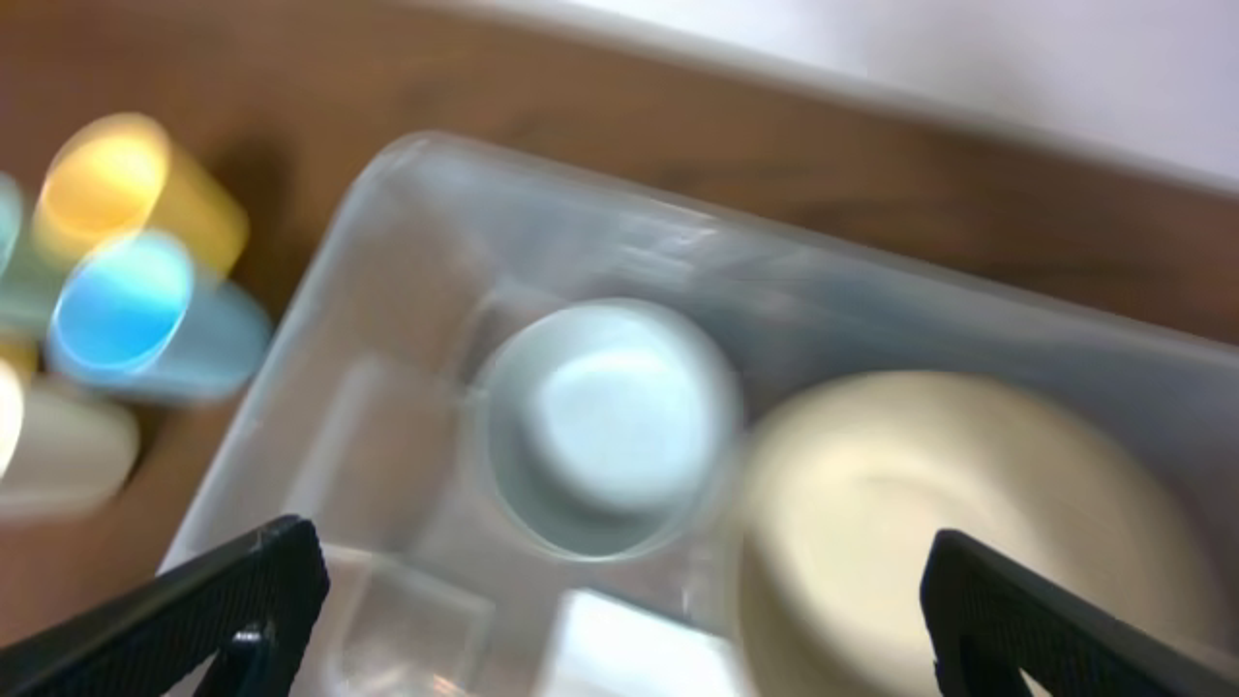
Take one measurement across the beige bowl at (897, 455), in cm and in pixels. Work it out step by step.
True size: about 16.0 cm
Edge pixels: (731, 565), (1157, 489)
Size in pixels = sqrt((1157 - 731)^2 + (565 - 489)^2) = 433 px
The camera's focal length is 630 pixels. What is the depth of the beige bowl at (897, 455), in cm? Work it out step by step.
Depth = focal length * true size / size in pixels = 630 * 16.0 / 433 = 23.3 cm
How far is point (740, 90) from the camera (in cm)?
41.5
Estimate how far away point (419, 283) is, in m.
0.314
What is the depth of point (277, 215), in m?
0.428
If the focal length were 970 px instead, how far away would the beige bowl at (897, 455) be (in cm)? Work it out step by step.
Depth = focal length * true size / size in pixels = 970 * 16.0 / 433 = 35.8 cm
